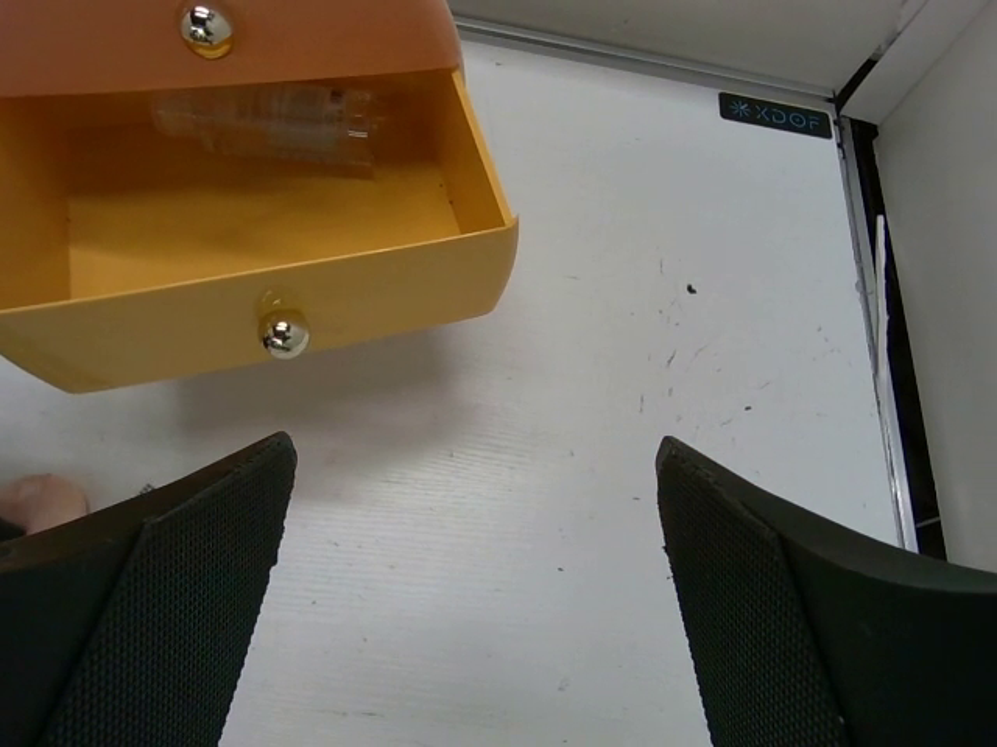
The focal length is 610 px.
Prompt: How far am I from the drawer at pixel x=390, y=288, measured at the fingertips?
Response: Roughly 148 mm.

